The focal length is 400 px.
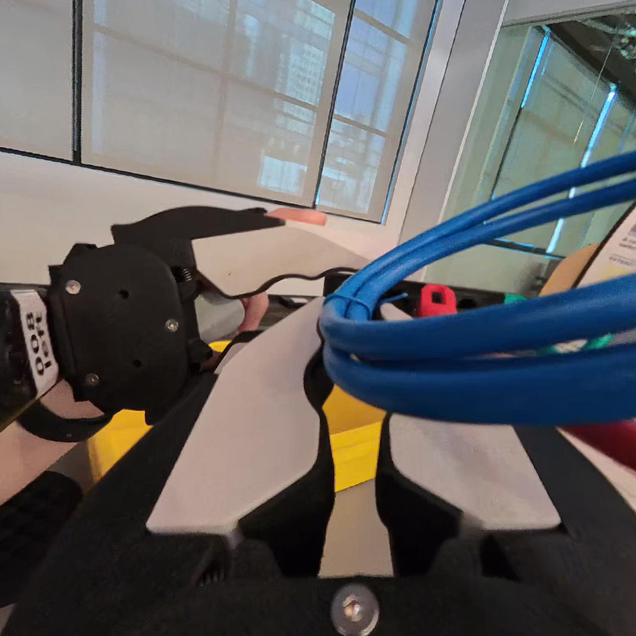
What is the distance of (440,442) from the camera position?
7.5 centimetres

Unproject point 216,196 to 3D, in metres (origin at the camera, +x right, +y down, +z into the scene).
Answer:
(-0.653, -0.812, 2.831)

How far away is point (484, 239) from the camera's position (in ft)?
0.413

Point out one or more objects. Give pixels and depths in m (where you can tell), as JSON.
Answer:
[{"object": "yellow bin", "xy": [356, 436], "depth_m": 0.417}, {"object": "red plug", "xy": [436, 299], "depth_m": 0.135}, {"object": "switch", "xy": [468, 296]}]

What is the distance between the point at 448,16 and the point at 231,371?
394.7 centimetres

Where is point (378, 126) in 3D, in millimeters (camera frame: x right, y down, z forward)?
(513, -1544, 3278)

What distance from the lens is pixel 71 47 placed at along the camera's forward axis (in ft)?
7.420

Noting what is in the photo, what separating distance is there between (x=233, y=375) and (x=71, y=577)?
4.7cm

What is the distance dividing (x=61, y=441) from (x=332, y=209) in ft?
10.699

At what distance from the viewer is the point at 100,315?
0.181 metres

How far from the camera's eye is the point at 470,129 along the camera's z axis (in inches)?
132.21

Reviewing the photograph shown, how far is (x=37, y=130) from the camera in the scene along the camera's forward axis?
2.324 meters

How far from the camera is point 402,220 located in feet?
12.042

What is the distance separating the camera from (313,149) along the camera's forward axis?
309.3cm
